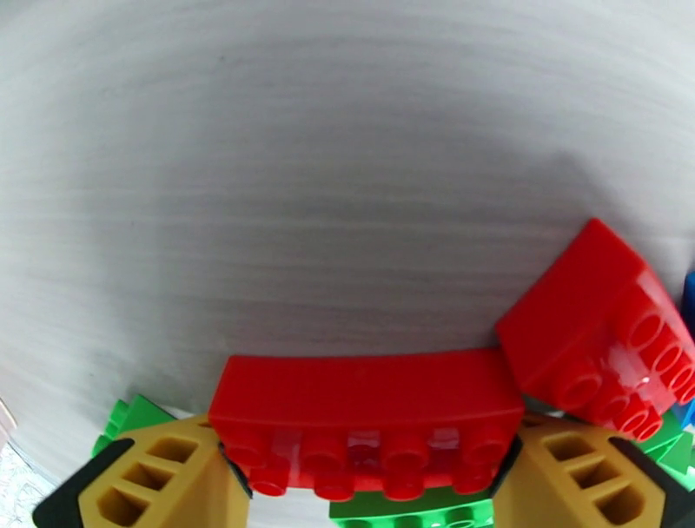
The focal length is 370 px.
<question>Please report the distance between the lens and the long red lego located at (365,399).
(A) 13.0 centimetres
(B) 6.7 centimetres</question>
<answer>(B) 6.7 centimetres</answer>
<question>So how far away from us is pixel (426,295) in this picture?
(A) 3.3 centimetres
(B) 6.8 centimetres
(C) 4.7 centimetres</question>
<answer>(B) 6.8 centimetres</answer>
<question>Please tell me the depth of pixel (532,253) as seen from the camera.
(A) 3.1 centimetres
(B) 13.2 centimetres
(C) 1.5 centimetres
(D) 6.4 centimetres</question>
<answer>(D) 6.4 centimetres</answer>
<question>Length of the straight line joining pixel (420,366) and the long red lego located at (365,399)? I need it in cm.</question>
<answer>1.4 centimetres</answer>
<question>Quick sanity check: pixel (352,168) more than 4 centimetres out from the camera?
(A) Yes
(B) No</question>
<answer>(A) Yes</answer>
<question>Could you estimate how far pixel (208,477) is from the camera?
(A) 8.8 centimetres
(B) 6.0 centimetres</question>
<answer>(B) 6.0 centimetres</answer>
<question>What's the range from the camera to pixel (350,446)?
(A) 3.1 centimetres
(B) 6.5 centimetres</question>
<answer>(B) 6.5 centimetres</answer>
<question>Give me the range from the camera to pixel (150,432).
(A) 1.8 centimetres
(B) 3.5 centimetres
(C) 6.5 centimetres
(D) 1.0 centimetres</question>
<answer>(C) 6.5 centimetres</answer>
